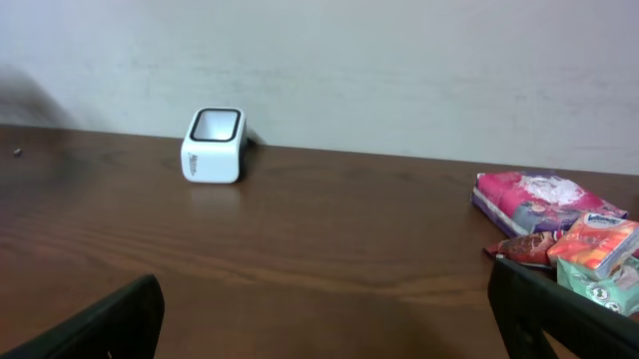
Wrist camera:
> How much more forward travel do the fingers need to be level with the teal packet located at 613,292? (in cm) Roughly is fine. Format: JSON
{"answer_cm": 16}
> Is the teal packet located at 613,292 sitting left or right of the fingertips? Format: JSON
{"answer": "right"}
